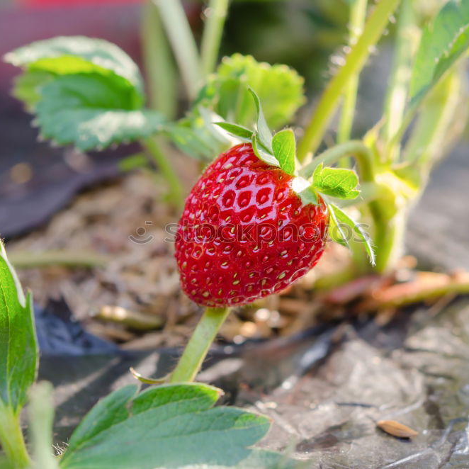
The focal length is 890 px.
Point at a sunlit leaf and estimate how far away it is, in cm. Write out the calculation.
Location: (73, 63)
Edges: (3, 59), (138, 69)
Span in pixels = sqrt((138 - 3)**2 + (69 - 59)**2) = 135 px
True span ~ 3.7 cm
Depth = focal length * true span / span in pixels = 890 * 3.7 / 135 = 24.4 cm
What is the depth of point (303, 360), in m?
0.24
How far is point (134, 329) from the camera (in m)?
0.26
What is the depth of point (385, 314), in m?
0.27
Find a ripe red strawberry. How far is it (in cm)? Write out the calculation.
Location: (246, 232)
Edges: (197, 302), (286, 173)
Span in pixels = sqrt((286 - 197)**2 + (302 - 173)**2) = 157 px
True span ~ 3.4 cm
Depth = focal length * true span / span in pixels = 890 * 3.4 / 157 = 19.3 cm
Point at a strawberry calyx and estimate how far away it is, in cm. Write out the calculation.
Location: (304, 187)
Edges: (247, 91), (373, 252)
Span in pixels = sqrt((373 - 247)**2 + (252 - 91)**2) = 204 px
True span ~ 4.3 cm
Depth = focal length * true span / span in pixels = 890 * 4.3 / 204 = 18.8 cm
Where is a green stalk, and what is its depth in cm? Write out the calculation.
Location: (199, 345)
Edges: (178, 382), (220, 307)
Span in pixels = sqrt((220 - 178)**2 + (382 - 307)**2) = 86 px
True span ~ 1.9 cm
Depth = focal length * true span / span in pixels = 890 * 1.9 / 86 = 19.7 cm
